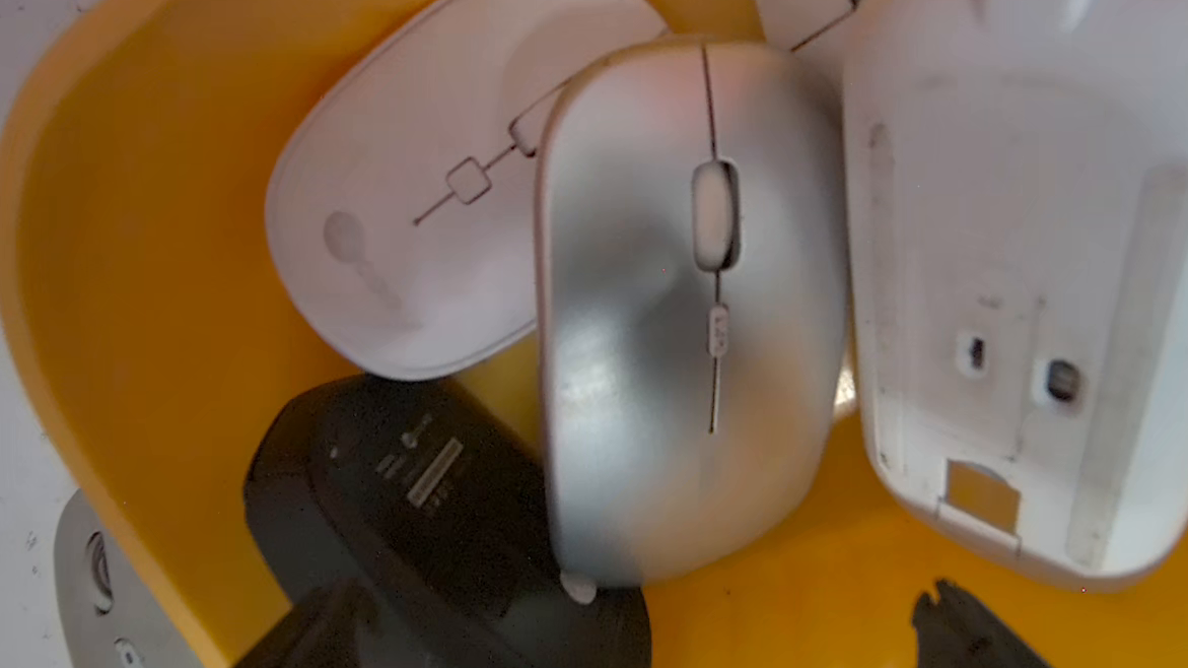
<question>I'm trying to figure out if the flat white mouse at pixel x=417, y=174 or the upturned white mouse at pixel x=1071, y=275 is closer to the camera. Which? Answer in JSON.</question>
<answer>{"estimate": "upturned white mouse"}</answer>
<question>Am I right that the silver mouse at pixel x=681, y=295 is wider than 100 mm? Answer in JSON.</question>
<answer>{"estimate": false}</answer>
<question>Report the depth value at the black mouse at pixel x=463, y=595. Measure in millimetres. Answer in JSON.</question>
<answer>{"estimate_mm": 126}</answer>
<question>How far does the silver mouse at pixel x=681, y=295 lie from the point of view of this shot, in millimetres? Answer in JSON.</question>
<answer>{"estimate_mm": 118}</answer>
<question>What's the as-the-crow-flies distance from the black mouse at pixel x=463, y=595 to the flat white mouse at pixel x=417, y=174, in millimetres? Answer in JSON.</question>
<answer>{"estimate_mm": 74}</answer>
